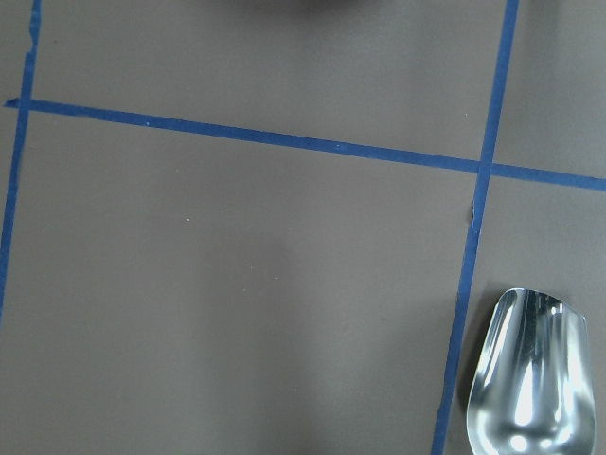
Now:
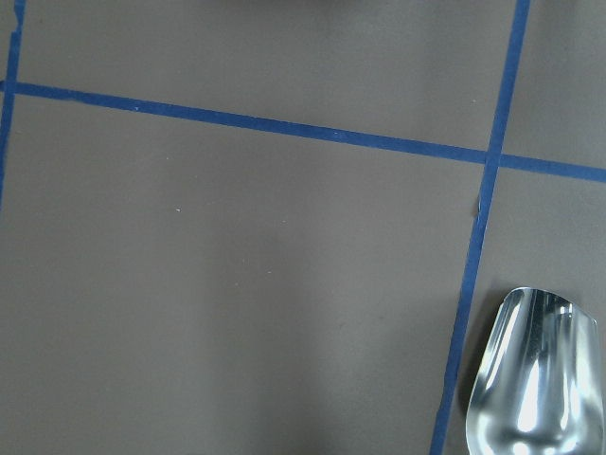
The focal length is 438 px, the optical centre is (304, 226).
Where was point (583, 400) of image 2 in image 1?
[576, 394]
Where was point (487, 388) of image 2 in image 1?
[485, 385]
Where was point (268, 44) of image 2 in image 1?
[273, 62]
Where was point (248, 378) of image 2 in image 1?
[256, 381]
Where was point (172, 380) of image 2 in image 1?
[183, 385]
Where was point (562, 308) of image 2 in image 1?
[553, 309]
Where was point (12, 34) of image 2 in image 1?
[27, 54]
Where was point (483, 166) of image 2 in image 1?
[476, 174]
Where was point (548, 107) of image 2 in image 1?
[535, 120]
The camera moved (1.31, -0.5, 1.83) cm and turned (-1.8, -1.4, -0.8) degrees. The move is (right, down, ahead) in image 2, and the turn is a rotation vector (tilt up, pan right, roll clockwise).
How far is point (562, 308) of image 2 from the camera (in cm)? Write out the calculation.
Same point in image 1: (553, 309)
Lens distortion: small
With the camera's turn undone = (553, 309) rotated by (1.8, 1.4, 0.8) degrees = (565, 299)
Shift in y = 299 - 308 = -9 px, too small to triangulate
Estimated depth ≈ 33.3 cm
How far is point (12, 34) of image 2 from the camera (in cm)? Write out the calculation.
Same point in image 1: (27, 54)
Lens distortion: small
With the camera's turn undone = (27, 54) rotated by (1.8, 1.4, 0.8) degrees = (41, 37)
Shift in x = 41 - 12 = 29 px
Pixels from centre = 41 - 304 = -263 px
Depth = (focal length * move right - pixels from centre * move ahead) / shift = (438 * 1.31 - (-263) * 1.83) / 29 = (573.78 - (-481.29)) / 29 = 1055.07 / 29 = 36.4 cm
